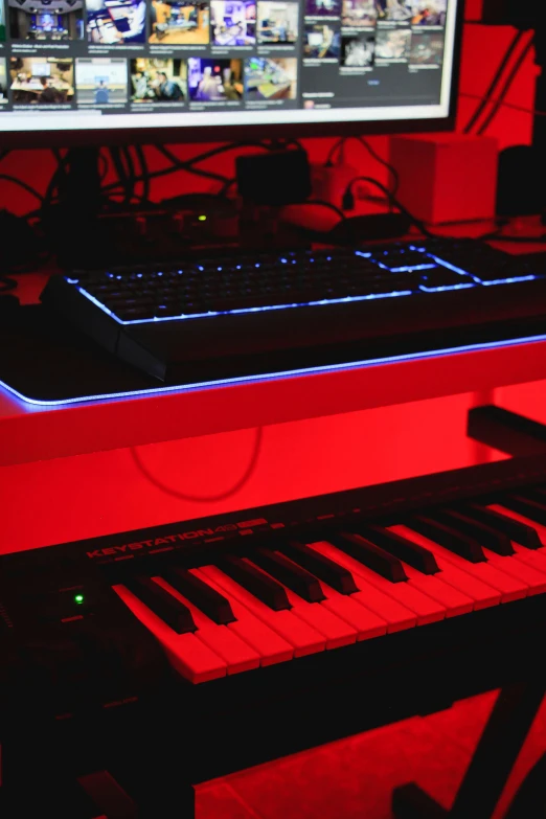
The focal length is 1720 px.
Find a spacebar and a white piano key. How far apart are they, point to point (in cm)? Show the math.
Spacebar: at (266, 300), depth ~ 139.2 cm
White piano key: at (402, 594), depth ~ 128.5 cm
Offset across the image ~ 24.8 cm
Depth offset = 139.2 - 128.5 = 10.7 cm
Distance = sqrt(offset across the image**2 + depth offset**2) = sqrt(24.8**2 + 10.7**2) = 27.0 cm
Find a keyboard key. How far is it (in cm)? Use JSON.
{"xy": [473, 568], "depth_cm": 133.7}
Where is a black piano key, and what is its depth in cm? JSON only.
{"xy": [476, 530], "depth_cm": 139.9}
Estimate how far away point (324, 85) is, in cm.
171.7
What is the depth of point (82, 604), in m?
1.223
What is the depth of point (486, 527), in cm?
139.9
